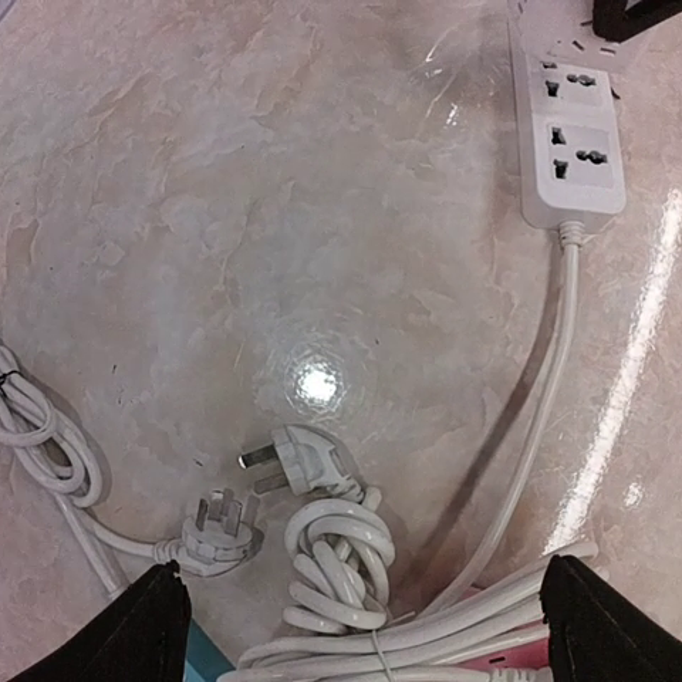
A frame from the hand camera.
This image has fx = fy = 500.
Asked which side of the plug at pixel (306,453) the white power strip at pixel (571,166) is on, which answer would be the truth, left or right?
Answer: Right
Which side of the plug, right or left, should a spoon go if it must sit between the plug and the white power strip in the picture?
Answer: Right
